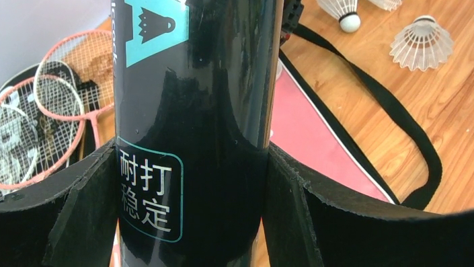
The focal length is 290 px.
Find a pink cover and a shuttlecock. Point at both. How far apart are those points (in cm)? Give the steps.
Pink cover: at (302, 134), depth ≈ 36.3 cm
Shuttlecock: at (421, 46), depth ≈ 35.8 cm
Difference across the image ≈ 18.3 cm
Depth difference = 36.3 - 35.8 = 0.5 cm
Straight-line distance = √(difference across the image² + depth difference²) = √(18.3² + 0.5²) = 18.3 cm
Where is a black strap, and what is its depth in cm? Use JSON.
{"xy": [417, 200], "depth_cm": 27.7}
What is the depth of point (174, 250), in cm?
10.1
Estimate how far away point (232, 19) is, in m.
0.09
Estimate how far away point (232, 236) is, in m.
0.10
